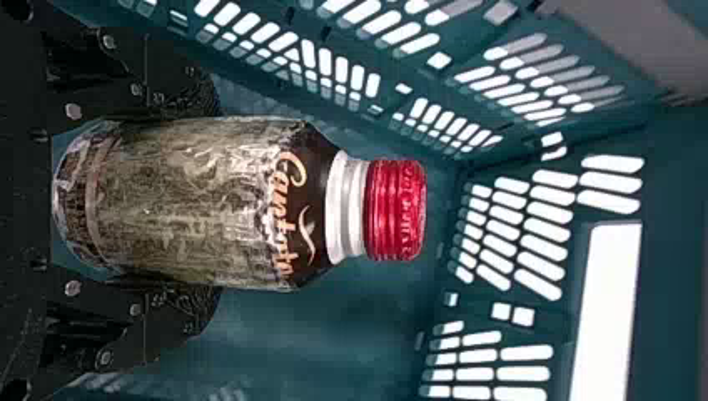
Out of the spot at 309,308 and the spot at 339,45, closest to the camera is the spot at 339,45.
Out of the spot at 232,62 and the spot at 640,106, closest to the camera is the spot at 640,106.
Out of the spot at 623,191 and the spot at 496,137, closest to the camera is the spot at 623,191.
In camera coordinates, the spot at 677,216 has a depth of 18.5 cm.
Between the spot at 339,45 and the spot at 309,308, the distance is 20.6 cm.
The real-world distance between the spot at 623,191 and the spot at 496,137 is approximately 10.2 cm.
